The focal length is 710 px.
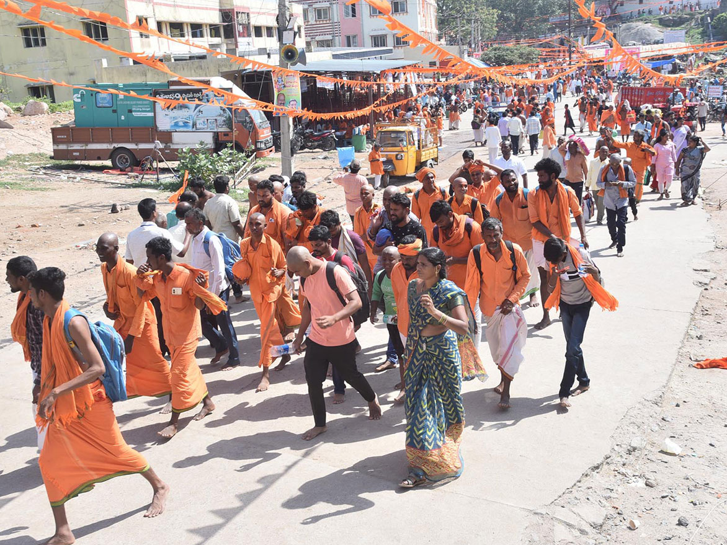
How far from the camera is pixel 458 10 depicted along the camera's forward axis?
78.9m

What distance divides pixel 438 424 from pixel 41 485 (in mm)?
2890

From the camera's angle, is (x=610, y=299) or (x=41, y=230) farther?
(x=41, y=230)

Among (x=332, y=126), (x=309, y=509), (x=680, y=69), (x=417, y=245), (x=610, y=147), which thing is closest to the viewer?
(x=309, y=509)

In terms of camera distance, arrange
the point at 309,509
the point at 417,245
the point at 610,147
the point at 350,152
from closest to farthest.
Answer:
the point at 309,509 → the point at 417,245 → the point at 610,147 → the point at 350,152

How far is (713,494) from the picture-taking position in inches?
182

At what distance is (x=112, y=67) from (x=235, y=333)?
27606mm

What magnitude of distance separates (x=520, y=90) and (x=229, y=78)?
22487 millimetres

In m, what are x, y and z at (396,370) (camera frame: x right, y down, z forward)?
(0.32, 0.95, 6.87)

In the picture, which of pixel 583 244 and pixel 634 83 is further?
pixel 634 83

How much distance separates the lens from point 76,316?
410 cm

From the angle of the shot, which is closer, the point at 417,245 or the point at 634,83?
the point at 417,245

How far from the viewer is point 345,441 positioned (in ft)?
17.9

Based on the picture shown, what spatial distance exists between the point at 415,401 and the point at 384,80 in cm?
2812

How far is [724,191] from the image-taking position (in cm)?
1533

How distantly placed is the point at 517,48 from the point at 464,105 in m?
19.4

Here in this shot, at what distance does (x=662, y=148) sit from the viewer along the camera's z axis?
14.4m

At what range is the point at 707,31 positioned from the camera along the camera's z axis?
76758 mm

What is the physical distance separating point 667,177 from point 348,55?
2917cm

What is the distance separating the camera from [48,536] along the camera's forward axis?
441 centimetres

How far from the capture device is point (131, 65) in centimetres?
3277

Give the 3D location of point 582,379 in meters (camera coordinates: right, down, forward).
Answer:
(1.87, 0.92, 6.06)

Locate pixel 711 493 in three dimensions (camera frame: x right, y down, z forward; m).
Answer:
(2.28, 1.44, 4.64)
